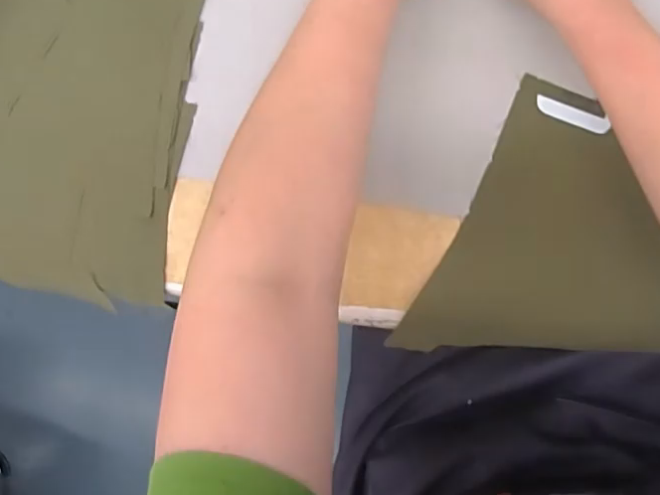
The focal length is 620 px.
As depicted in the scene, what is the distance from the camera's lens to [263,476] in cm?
21.4

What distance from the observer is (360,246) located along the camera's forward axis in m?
0.391

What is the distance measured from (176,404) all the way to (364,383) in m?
0.329

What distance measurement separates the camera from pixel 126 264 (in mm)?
428

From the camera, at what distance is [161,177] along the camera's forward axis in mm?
421

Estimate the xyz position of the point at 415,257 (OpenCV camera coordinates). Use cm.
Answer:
(5.3, 0.6, 38.2)

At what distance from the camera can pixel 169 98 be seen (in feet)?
1.380

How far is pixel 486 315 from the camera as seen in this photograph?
38.2 centimetres

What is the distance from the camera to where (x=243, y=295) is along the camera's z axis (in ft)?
0.825

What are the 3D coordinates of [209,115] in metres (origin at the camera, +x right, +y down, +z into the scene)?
(-0.086, -0.089, 0.419)

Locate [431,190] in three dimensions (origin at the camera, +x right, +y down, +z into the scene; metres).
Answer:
(0.063, -0.036, 0.379)

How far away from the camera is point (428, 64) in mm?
383

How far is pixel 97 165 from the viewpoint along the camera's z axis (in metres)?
0.430
